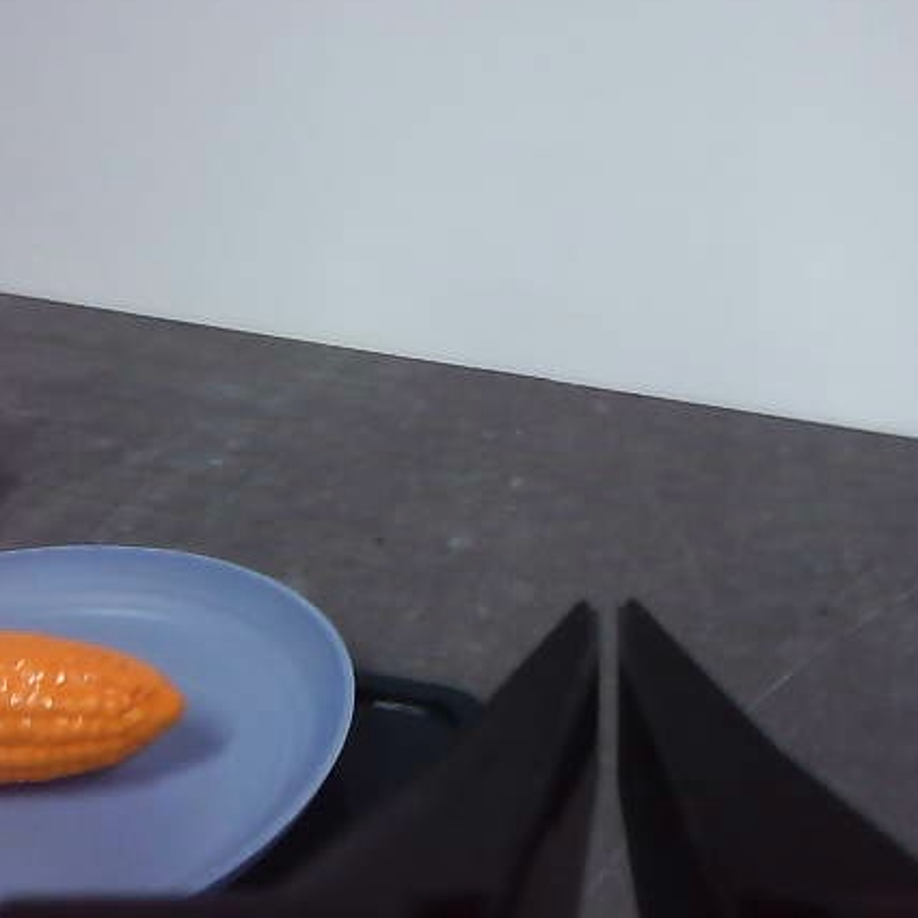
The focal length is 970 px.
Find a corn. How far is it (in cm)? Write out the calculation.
Pixel: (24, 703)
Opposite edges: (39, 636), (39, 780)
Size in the image = 780 - 636 = 144 px
Actual size: about 4.4 cm
Depth = focal length * actual size / size in the image = 970 * 4.4 / 144 = 29.6 cm
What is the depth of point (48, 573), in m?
0.388
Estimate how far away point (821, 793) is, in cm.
7.7
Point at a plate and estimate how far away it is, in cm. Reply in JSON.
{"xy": [264, 711], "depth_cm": 35.0}
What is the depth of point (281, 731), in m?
0.339
